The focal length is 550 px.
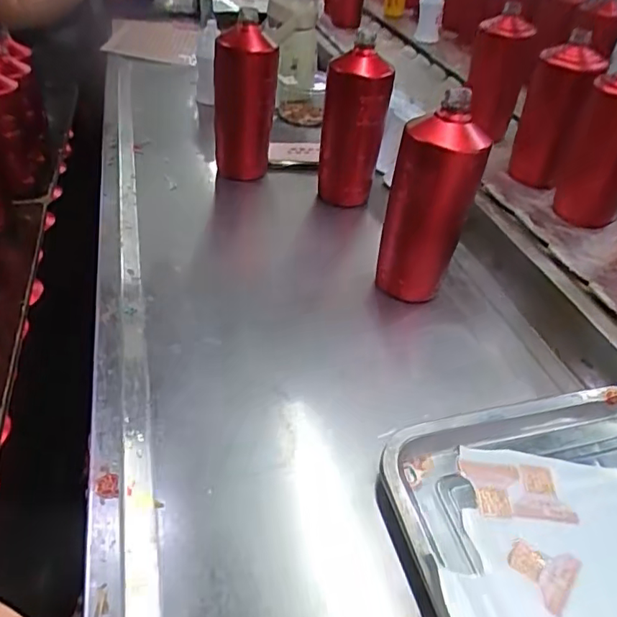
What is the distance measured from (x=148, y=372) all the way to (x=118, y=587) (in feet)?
0.606

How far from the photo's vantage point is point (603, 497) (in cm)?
41.7

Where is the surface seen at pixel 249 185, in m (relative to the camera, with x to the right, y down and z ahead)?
(-0.086, -0.181, 0.804)

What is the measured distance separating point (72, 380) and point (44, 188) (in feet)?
1.081

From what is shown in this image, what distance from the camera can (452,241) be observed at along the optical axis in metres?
0.579

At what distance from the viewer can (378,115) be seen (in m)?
0.709

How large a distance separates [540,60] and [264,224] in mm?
455

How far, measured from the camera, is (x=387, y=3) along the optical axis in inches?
68.78

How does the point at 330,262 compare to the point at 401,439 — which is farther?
the point at 330,262

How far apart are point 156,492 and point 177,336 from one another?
0.553 ft

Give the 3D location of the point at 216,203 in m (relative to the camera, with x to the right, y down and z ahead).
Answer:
(-0.139, -0.158, 0.822)

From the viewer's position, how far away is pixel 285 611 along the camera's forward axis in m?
0.335

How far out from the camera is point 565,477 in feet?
1.410

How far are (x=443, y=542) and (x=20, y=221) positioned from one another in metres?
0.755

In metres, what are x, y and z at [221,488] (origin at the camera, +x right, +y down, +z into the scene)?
(-0.063, 0.132, 0.400)

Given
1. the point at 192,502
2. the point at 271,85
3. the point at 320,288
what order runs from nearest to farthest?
the point at 192,502 → the point at 320,288 → the point at 271,85

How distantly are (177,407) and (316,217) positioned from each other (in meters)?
0.397

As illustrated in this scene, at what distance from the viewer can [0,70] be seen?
87.2 cm

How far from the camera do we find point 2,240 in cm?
78.6

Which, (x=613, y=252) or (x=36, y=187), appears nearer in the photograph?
(x=613, y=252)

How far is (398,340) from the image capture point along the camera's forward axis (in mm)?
561

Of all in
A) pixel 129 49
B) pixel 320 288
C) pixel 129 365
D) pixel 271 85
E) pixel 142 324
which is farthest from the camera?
pixel 129 49
